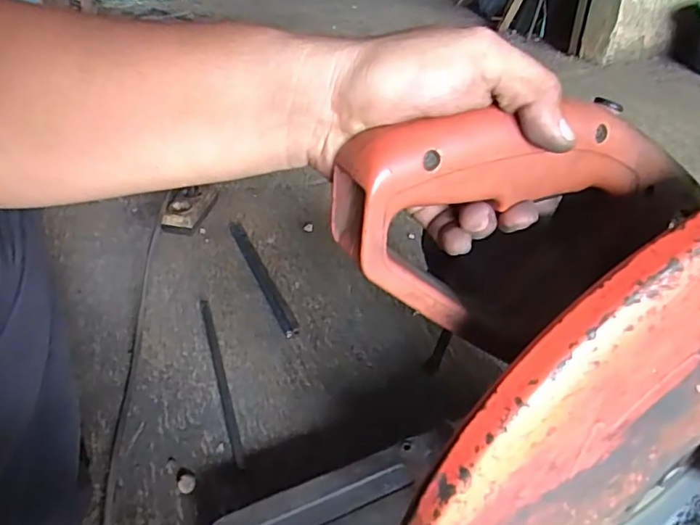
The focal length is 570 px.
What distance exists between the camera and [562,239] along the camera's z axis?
13.41 inches

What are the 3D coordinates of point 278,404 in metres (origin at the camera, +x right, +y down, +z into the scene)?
(-0.092, 0.184, 0.738)

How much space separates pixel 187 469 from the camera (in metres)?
0.664

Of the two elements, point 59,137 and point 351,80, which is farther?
point 59,137

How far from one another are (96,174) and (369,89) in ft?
0.438

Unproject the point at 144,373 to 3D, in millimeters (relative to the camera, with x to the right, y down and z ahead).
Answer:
(-280, 152, 778)

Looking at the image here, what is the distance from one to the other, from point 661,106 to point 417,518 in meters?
1.730

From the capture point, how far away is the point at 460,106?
9.13 inches

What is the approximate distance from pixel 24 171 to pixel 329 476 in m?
0.438

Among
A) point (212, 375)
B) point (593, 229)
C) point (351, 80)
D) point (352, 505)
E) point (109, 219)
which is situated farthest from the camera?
point (109, 219)

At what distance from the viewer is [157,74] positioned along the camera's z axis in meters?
0.243

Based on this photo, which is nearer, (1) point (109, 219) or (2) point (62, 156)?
(2) point (62, 156)

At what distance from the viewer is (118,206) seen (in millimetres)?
1117

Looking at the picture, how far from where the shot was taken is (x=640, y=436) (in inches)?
10.35

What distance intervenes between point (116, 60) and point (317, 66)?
0.292ft

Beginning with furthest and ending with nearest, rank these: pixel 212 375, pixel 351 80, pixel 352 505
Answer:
1. pixel 212 375
2. pixel 352 505
3. pixel 351 80

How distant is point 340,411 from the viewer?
2.367 feet

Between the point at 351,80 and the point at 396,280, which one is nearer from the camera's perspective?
the point at 351,80

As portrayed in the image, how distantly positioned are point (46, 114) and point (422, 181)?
166 mm

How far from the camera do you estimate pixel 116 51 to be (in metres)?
0.246

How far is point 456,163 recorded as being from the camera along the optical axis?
0.242m

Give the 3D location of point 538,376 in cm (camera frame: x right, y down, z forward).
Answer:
(7.3, 4.4, 22.2)

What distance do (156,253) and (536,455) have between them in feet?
2.768
